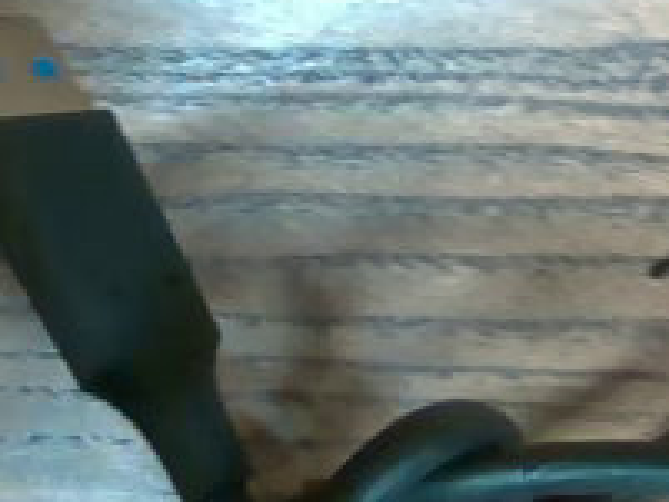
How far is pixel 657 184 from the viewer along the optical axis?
13.0 centimetres

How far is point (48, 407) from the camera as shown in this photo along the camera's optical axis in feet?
0.394

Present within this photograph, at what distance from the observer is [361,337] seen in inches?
5.00

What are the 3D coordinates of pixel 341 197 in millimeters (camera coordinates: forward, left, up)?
(121, 0, 6)

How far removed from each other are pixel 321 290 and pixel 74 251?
1.20 inches

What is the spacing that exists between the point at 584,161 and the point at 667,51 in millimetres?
14

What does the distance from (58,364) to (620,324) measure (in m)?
0.067

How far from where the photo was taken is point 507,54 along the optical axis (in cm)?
12.0

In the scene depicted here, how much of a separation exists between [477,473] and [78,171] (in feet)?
0.159

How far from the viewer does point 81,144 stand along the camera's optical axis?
0.348 feet

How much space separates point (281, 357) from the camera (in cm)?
12.5

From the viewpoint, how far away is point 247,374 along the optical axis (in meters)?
0.125

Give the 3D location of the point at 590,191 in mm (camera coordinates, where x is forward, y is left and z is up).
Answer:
(128, -28, 7)

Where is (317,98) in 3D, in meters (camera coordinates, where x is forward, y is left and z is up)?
(0.116, 0.002, 0.016)

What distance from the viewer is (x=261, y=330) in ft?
0.405

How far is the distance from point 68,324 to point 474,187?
0.156 feet

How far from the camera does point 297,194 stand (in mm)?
119
